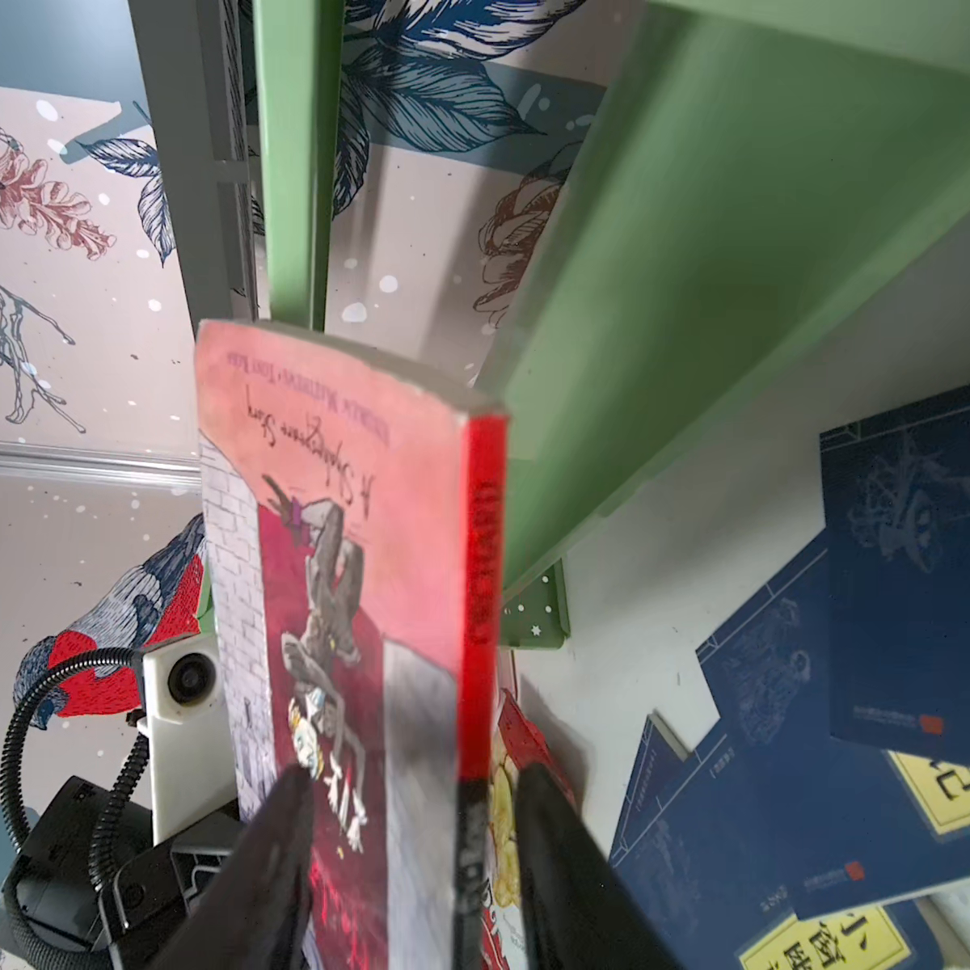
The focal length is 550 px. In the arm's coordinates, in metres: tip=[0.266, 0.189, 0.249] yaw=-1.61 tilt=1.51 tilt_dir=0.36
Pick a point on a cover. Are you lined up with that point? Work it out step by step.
Cover: at (887, 823)
Spot straight below the gripper: right of the image
Offset right in the image ≈ -0.117 m
Offset up in the image ≈ 0.023 m
Image right, in the arm's axes = (cos(yaw), sin(yaw)) = (cos(-1.61), sin(-1.61)) = (-0.039, -0.999)
Image up, in the arm's axes = (-sin(yaw), cos(yaw)) = (0.999, -0.039)
Move = offset right * image right + offset up * image up = -0.117 * (-0.039, -0.999) + 0.023 * (0.999, -0.039) = (0.028, 0.116) m
Target = tip + move = (0.266, 0.189) + (0.028, 0.116) = (0.294, 0.305) m
Distance to move = sqrt(0.028^2 + 0.116^2) = 0.119 m
Lined up (within 0.02 m)? 0.119 >= 0.02, so no
